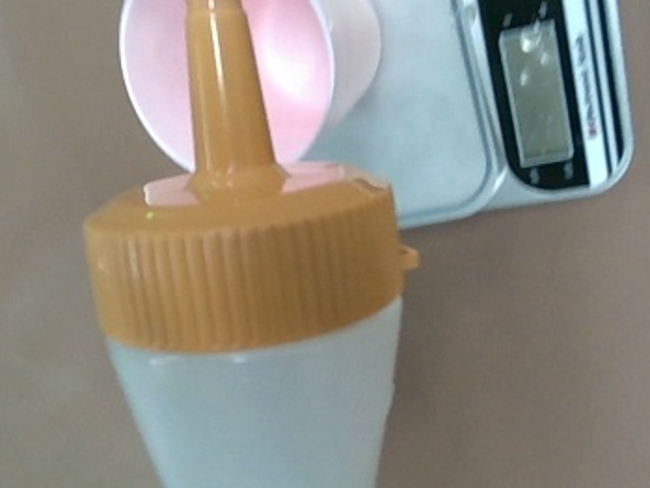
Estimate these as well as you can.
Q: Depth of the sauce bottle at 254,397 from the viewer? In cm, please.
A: 9.7 centimetres
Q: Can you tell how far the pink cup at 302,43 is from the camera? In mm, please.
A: 222 millimetres
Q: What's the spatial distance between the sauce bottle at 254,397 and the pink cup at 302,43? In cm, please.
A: 14.9 centimetres
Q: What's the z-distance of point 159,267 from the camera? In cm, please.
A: 9.3 centimetres
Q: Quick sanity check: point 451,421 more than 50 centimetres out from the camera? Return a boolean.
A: False
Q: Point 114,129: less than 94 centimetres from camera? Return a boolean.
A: True
